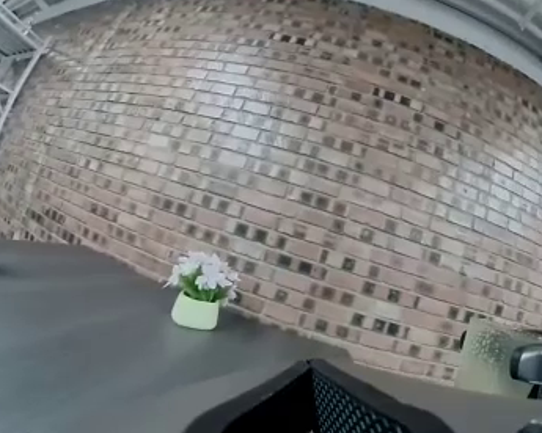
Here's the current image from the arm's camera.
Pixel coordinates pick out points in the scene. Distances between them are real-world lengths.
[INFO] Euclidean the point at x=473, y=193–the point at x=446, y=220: 18.2 cm
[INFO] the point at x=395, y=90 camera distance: 86.9 cm
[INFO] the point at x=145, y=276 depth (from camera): 87.9 cm
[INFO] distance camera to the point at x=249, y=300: 82.5 cm
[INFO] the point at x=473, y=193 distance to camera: 74.2 cm
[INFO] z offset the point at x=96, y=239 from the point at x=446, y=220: 23.8 cm
